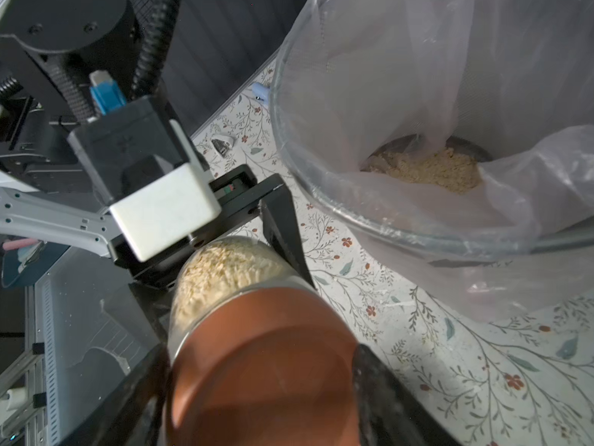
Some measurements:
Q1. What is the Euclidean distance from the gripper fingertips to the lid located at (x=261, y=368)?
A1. 16 mm

